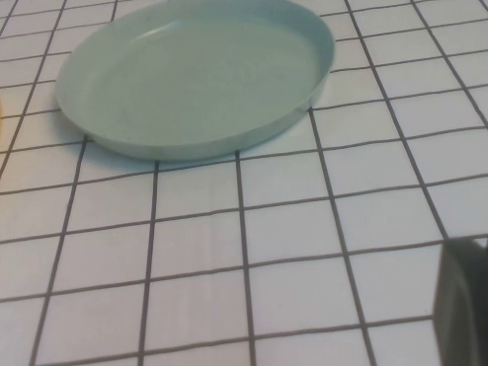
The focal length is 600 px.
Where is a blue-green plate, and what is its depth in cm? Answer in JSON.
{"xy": [194, 77], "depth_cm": 41.8}
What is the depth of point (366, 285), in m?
0.28
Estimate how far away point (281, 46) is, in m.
0.43
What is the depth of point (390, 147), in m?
0.35
